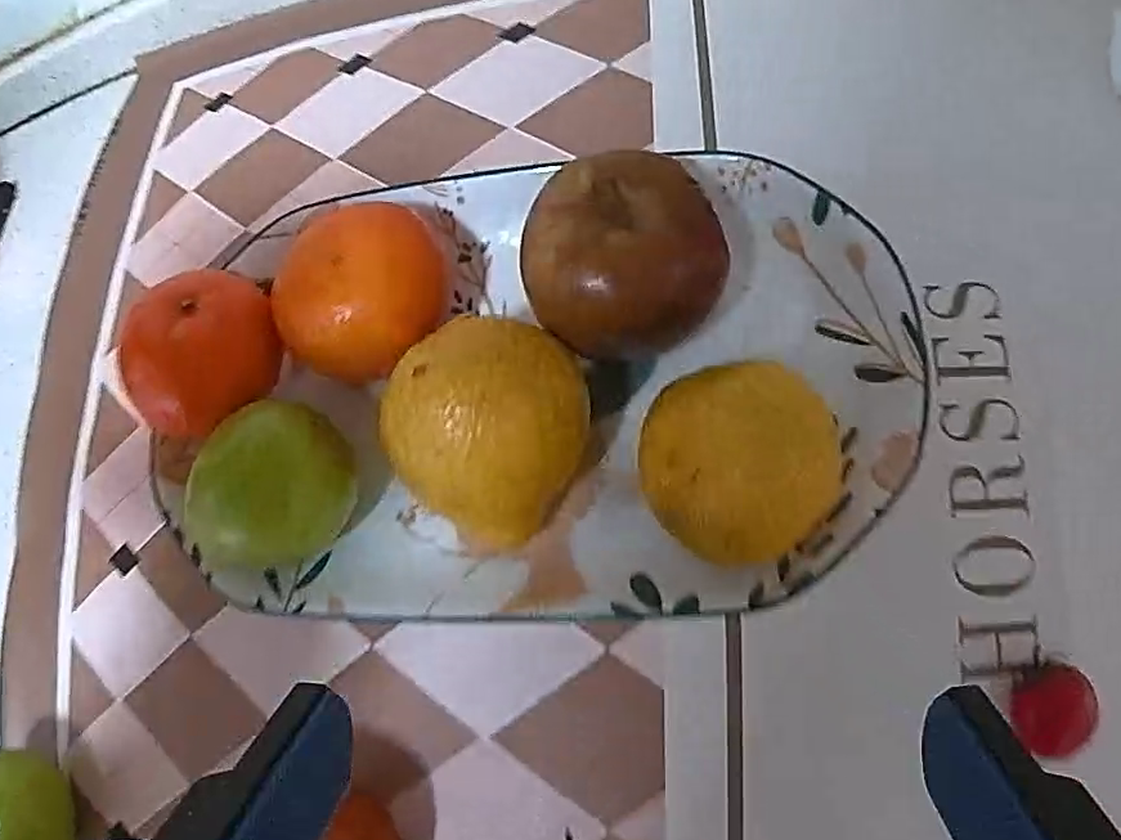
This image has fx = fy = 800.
Horizontally in the image, the small yellow citrus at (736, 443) is, relative to the orange at (364, 268), to the right.
The small yellow citrus, when compared with the green apple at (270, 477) in the photo, sits on the right.
The green apple is the target; the vertical direction the orange at (364, 268) needs to travel in the image is down.
The small yellow citrus is the target; the vertical direction the orange at (364, 268) needs to travel in the image is down.
